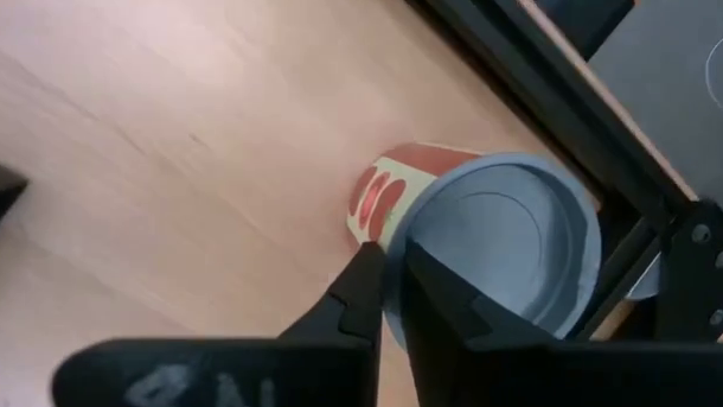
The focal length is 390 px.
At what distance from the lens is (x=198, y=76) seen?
0.13m

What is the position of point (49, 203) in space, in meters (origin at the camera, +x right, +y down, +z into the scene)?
(-0.103, 0.000, 0.124)

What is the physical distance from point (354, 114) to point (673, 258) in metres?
0.14

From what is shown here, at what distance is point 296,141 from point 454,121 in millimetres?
62

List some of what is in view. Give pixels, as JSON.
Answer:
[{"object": "blue-topped can", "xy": [410, 230]}]

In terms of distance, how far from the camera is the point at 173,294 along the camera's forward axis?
139mm

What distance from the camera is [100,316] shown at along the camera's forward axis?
0.14 meters

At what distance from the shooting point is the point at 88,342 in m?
0.14

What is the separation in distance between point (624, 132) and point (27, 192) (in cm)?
21.0

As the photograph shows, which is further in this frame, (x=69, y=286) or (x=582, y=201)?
(x=69, y=286)

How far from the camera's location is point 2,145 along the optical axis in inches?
4.64

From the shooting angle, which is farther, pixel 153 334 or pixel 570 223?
pixel 153 334

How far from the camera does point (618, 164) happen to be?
0.15m

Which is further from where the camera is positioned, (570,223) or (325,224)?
(325,224)

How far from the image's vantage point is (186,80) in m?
0.13

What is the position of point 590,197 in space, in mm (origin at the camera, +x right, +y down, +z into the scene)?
(100, -3, 168)

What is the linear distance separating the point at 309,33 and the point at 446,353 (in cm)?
11.2

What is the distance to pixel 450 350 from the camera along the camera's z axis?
6.5 cm
